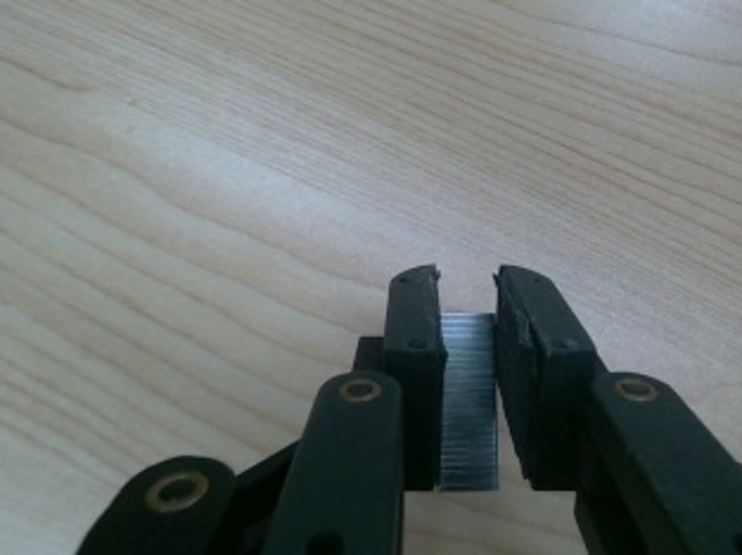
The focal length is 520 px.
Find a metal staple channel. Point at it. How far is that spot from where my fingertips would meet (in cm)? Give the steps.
Where the fingertips would meet: pixel (466, 314), depth ≈ 11.2 cm
Metal staple channel: pixel (465, 328), depth ≈ 9.8 cm
Forward = object depth − fingertip depth = 9.8 − 11.2 = -1.4 cm
Right of the fingertips ≈ -0.1 cm
Down from the fingertips ≈ 0.2 cm
Total distance = √(forward² + right² + down²) = √((-1.4)² + (-0.1)² + 0.2²) = 1.4 cm
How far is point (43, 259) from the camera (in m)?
0.130
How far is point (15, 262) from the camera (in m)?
0.130
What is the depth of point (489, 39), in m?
0.146
